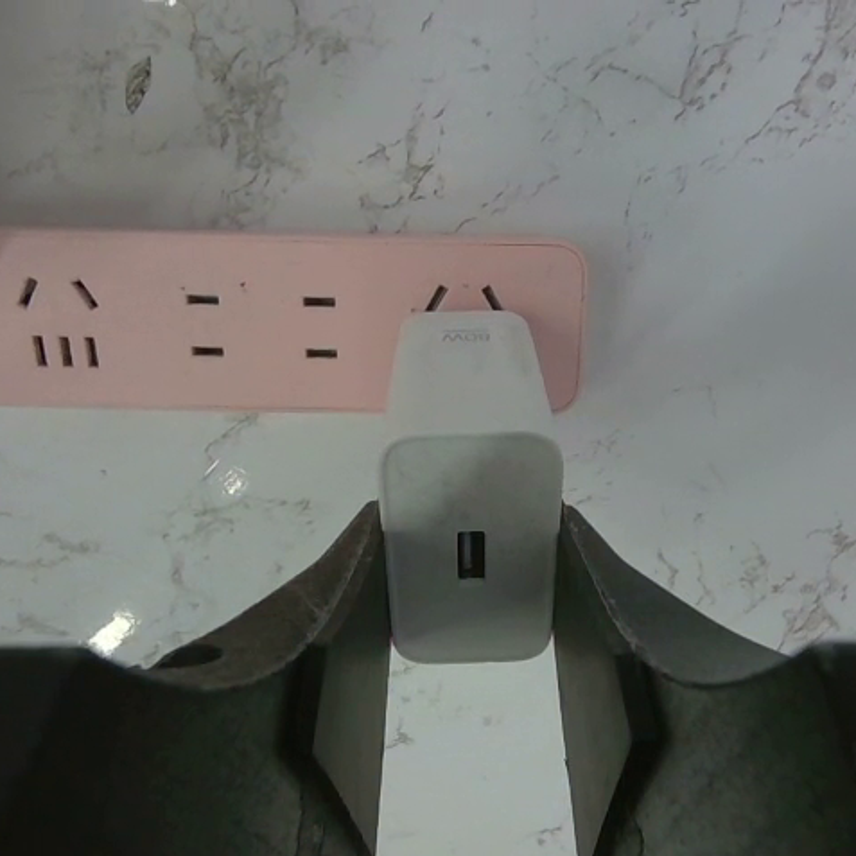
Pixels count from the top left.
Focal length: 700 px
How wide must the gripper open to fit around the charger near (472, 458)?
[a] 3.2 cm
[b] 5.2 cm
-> a
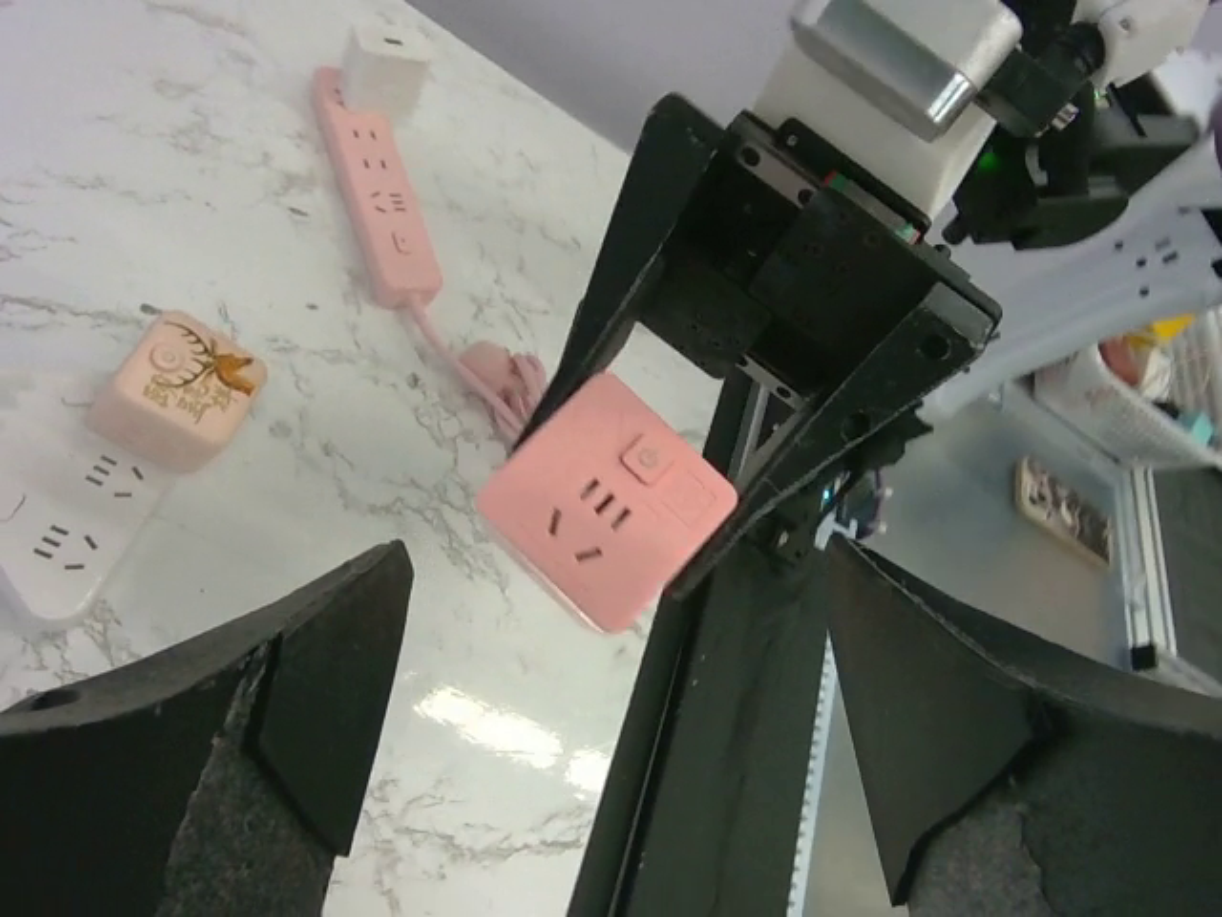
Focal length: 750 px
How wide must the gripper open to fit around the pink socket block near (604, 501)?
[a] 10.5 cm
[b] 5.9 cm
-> b
